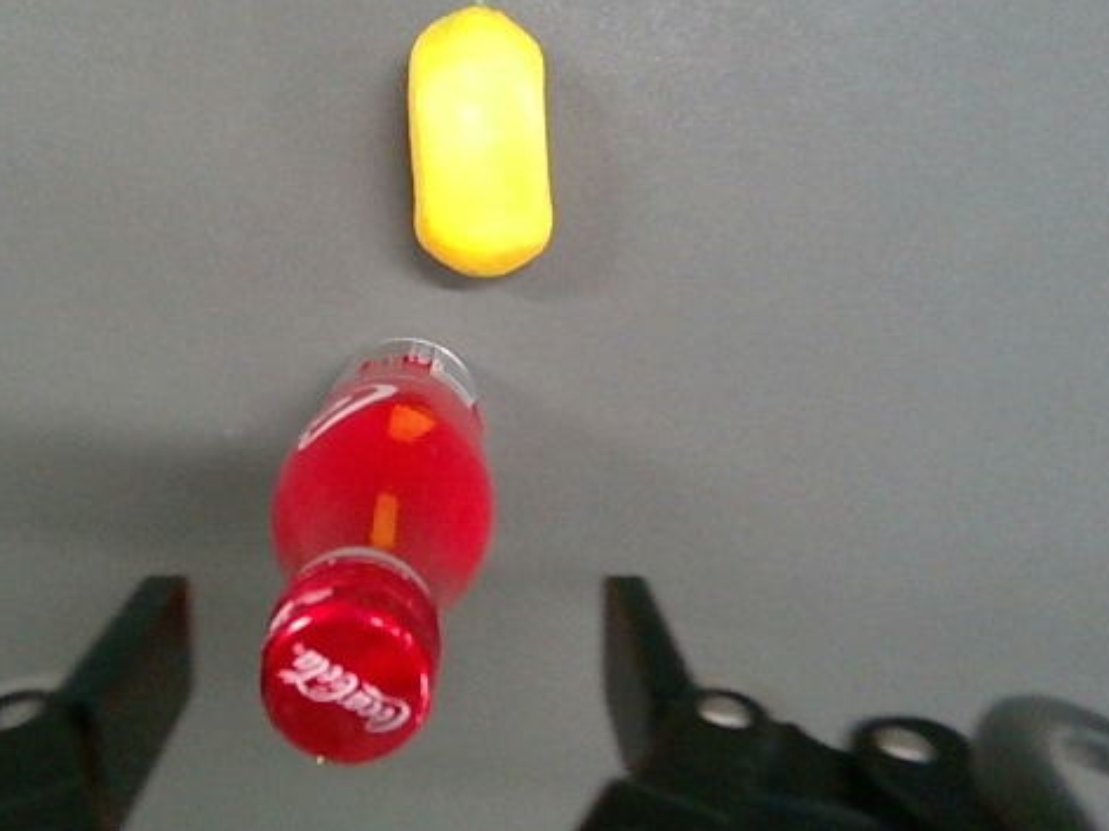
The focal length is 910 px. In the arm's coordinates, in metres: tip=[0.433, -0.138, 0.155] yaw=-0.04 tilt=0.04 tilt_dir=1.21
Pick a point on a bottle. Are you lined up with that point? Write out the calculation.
Bottle: at (386, 487)
Going straight down, the gripper lands at: (384, 609)
Gap right in the image ≈ -0.001 m
Gap up in the image ≈ 0.014 m
Image right, in the arm's axes = (cos(yaw), sin(yaw)) = (cos(-0.04), sin(-0.04)) = (0.999, -0.040)
Image up, in the arm's axes = (-sin(yaw), cos(yaw)) = (0.040, 0.999)
Move = gap right · image right + gap up · image up = -0.001 · (0.999, -0.040) + 0.014 · (0.040, 0.999) = (0.000, 0.014) m
New position = tip + move = (0.433, -0.138) + (0.000, 0.014) = (0.433, -0.124) m
Length of the move = √(0.000² + 0.014²) = 0.014 m
Lined up (within 0.02 m)? 0.014 < 0.02, so yes
